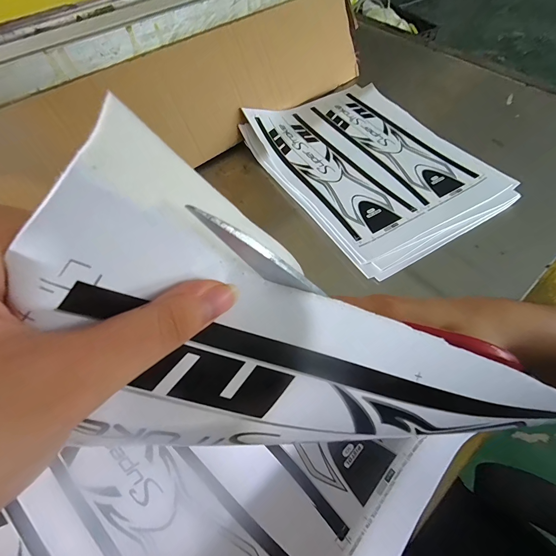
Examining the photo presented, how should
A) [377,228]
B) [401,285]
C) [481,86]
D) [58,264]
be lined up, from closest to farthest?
[58,264], [401,285], [377,228], [481,86]

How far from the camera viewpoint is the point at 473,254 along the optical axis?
1.193ft

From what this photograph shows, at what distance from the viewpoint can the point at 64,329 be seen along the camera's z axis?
0.081m

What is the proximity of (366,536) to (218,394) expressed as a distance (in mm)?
206

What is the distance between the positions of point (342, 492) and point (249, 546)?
7.7 cm

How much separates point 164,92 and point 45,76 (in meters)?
0.181

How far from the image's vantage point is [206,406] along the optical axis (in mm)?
103

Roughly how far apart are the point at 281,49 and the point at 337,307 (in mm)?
530

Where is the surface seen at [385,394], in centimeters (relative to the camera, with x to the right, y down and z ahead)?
(4.3, 4.7, 12.5)

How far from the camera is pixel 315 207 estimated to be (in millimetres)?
402

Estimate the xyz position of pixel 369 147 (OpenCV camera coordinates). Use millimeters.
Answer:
(137, -194, 464)

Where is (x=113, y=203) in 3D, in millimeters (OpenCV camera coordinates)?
(-40, -18, 77)

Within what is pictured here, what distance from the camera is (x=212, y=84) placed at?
0.439 meters

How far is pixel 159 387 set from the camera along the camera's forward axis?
10.0cm

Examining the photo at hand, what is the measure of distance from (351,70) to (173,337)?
0.659 metres

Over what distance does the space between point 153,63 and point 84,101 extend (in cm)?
9.9

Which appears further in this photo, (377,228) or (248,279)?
(377,228)

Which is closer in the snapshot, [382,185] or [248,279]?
[248,279]

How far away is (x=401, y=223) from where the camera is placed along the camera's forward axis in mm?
380

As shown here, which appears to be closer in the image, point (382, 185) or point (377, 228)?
point (377, 228)

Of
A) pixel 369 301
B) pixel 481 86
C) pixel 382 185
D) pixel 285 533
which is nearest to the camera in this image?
pixel 369 301

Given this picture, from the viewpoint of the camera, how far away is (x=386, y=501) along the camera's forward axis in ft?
0.771

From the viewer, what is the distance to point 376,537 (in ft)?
0.731
